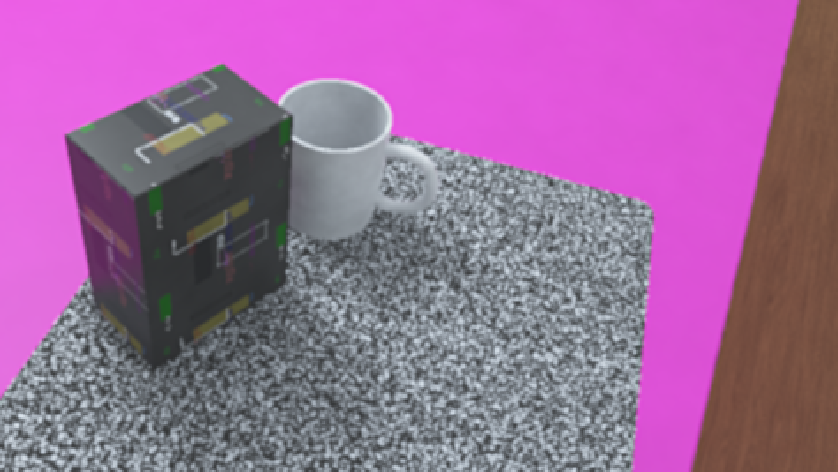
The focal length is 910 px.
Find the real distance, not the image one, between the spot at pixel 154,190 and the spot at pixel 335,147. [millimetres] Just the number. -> 236
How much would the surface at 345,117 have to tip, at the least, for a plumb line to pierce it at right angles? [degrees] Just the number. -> 89
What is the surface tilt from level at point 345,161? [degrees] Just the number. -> 90
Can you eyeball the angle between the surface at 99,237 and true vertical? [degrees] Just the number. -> 0
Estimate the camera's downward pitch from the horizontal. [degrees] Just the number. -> 46
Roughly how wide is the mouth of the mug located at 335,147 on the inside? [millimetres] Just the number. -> 75
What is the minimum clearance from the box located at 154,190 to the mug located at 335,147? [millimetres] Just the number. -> 33
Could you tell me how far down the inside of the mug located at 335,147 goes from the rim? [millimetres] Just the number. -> 80
